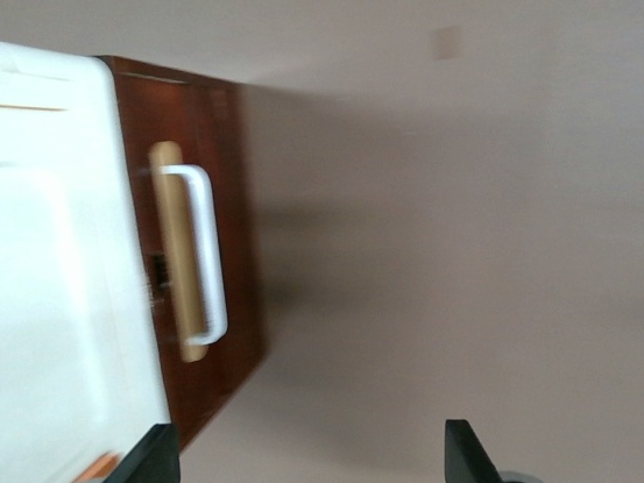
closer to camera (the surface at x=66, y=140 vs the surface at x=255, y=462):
The surface at x=66, y=140.
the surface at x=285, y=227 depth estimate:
556 millimeters.
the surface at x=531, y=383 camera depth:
512 millimeters.
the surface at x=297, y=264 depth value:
564 millimeters.
